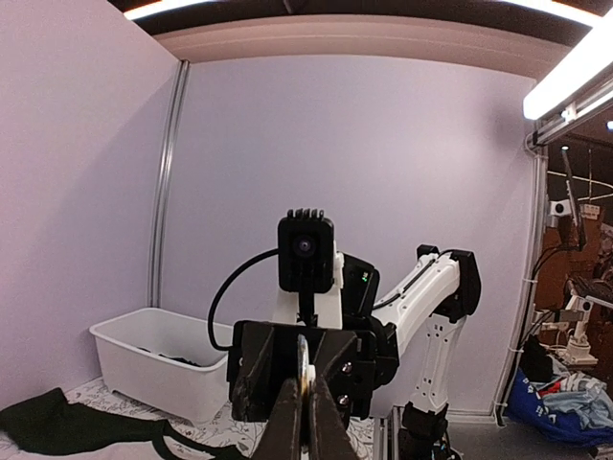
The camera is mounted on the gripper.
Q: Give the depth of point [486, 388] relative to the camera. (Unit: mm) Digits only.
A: 700
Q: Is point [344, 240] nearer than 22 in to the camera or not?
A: No.
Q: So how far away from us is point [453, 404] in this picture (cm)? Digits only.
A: 72.1
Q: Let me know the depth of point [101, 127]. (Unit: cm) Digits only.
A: 65.6
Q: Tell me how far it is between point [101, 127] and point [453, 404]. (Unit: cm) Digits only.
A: 113.9
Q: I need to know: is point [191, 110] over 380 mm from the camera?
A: Yes.
